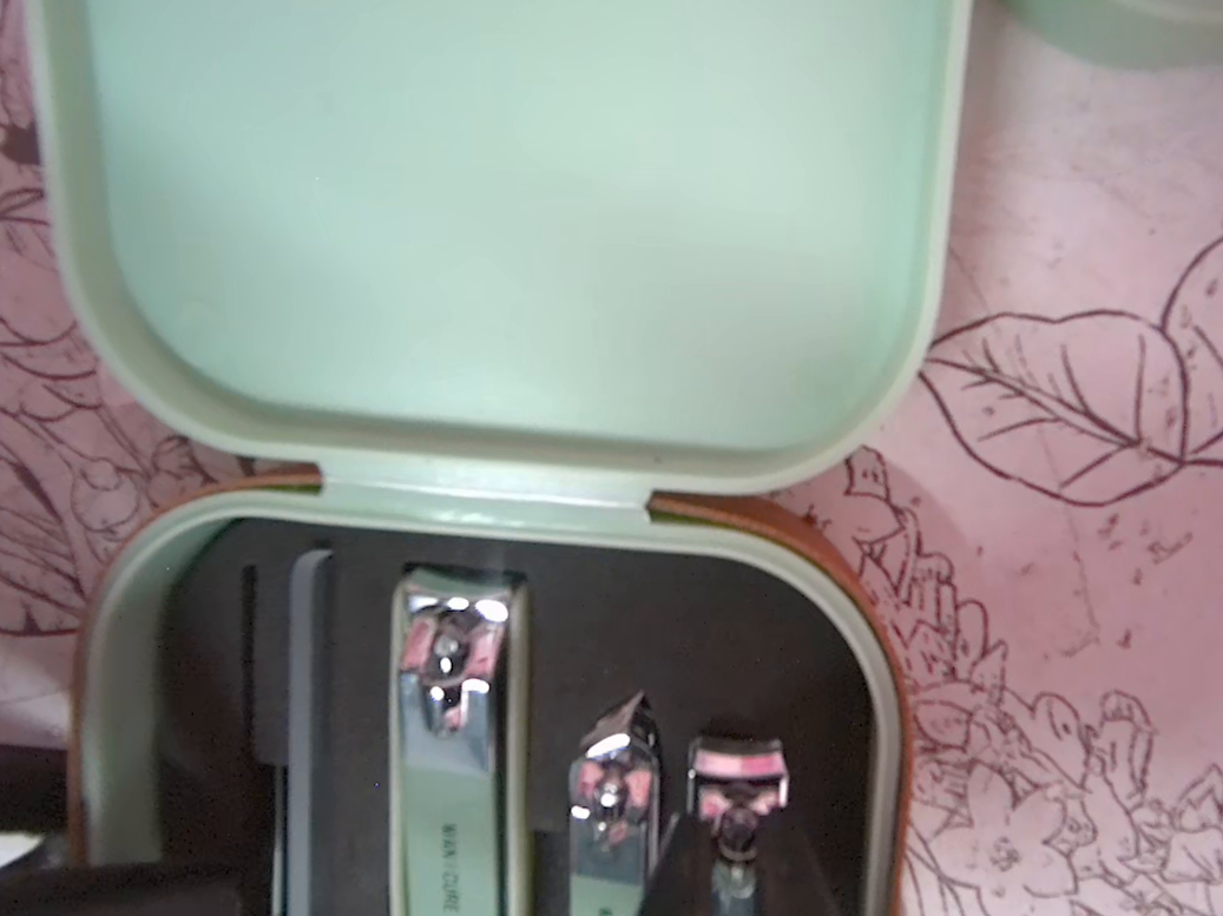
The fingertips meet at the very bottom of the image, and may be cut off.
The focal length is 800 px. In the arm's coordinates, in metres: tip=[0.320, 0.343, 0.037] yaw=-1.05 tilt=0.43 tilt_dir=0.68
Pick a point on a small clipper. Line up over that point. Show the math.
Small clipper: pixel (734, 783)
Going straight down, the gripper lands at: (738, 837)
Gap right in the image ~ -0.001 m
Gap up in the image ~ 0.005 m
Image right, in the arm's axes = (cos(yaw), sin(yaw)) = (cos(-1.05), sin(-1.05)) = (0.498, -0.867)
Image up, in the arm's axes = (-sin(yaw), cos(yaw)) = (0.867, 0.498)
Move = gap right * image right + gap up * image up = -0.001 * (0.498, -0.867) + 0.005 * (0.867, 0.498) = (0.004, 0.003) m
Goal = tip + move = (0.320, 0.343) + (0.004, 0.003) = (0.324, 0.346) m
Distance to move = sqrt(0.004**2 + 0.003**2) = 0.005 m
Lined up before the move (within 0.02 m)? 0.005 < 0.02, so yes
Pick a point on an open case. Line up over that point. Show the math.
Open case: pixel (511, 83)
Going straight down, the gripper lands at: (738, 837)
Gap right in the image ~ -0.028 m
Gap up in the image ~ 0.086 m
Image right, in the arm's axes = (cos(yaw), sin(yaw)) = (cos(-1.05), sin(-1.05)) = (0.498, -0.867)
Image up, in the arm's axes = (-sin(yaw), cos(yaw)) = (0.867, 0.498)
Move = gap right * image right + gap up * image up = -0.028 * (0.498, -0.867) + 0.086 * (0.867, 0.498) = (0.061, 0.067) m
Goal = tip + move = (0.320, 0.343) + (0.061, 0.067) = (0.381, 0.410) m
Distance to move = sqrt(0.061**2 + 0.067**2) = 0.091 m
Lined up before the move (within 0.02 m)? 0.091 >= 0.02, so no
